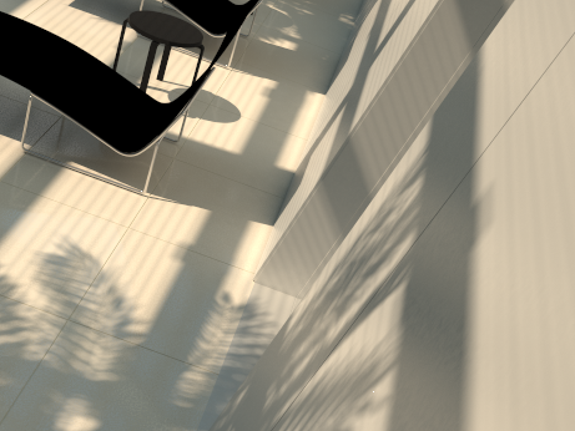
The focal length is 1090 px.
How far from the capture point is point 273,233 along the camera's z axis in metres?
6.85

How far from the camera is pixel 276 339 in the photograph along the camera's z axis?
4.23 metres

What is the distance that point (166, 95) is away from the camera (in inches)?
335

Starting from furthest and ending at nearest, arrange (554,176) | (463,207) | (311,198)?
(311,198) > (463,207) > (554,176)

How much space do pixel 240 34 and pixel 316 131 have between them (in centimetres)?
224

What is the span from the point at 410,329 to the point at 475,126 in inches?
32.9

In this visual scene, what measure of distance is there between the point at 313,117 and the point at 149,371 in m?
4.09

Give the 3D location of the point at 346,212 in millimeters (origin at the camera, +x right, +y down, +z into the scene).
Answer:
(325, -9, 6190)

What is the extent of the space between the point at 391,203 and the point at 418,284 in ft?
3.29

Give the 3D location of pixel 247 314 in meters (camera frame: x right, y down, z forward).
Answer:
(-0.22, 0.55, 6.12)

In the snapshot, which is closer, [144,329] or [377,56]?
[144,329]

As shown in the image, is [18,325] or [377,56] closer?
[18,325]

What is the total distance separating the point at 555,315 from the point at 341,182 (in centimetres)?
444

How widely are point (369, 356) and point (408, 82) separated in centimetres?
338

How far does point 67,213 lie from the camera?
21.2 ft

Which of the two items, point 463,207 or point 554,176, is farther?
point 463,207

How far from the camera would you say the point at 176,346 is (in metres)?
5.62

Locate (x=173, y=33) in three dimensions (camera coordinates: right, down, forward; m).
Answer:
(-0.82, -1.29, 8.16)

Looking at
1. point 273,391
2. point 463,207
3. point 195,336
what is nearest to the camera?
point 463,207

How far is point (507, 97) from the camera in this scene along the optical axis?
2.93m

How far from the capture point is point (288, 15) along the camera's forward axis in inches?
441

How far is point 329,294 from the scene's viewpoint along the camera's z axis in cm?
369

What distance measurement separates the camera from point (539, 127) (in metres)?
2.45
